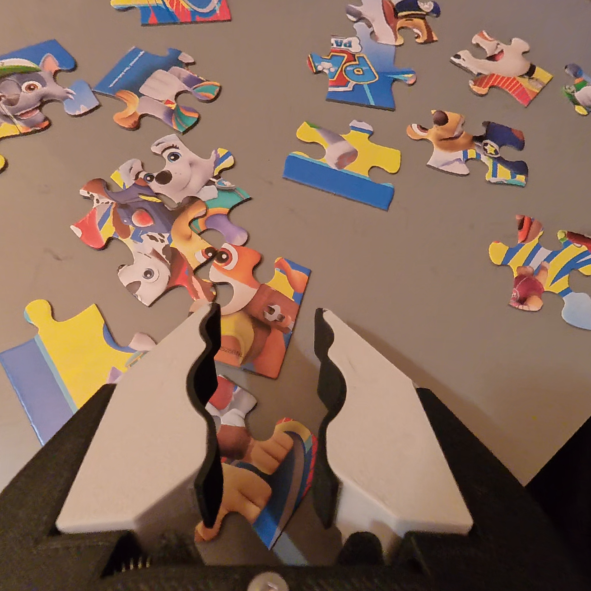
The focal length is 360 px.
The depth at the grey table at x=394, y=299 is 18 cm.
Between the spot at pixel x=231, y=314 and the spot at pixel x=86, y=488, the greater distance from the camera belongs to the spot at pixel x=231, y=314.
The distance between the camera and the spot at pixel x=289, y=80 comes out to 24 cm.
From the spot at pixel x=79, y=336 to the grey table at x=394, y=299 it is 15 cm.
Looking through the camera, the spot at pixel x=12, y=134 is about 20 cm away.
